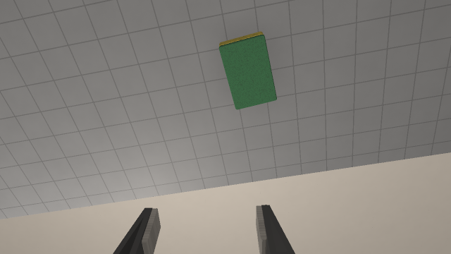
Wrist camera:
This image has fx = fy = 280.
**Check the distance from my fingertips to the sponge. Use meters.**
approx. 0.288 m

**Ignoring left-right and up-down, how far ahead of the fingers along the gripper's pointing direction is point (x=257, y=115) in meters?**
approx. 0.316 m

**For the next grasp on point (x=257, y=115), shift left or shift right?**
right

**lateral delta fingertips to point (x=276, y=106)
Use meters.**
0.086 m to the right

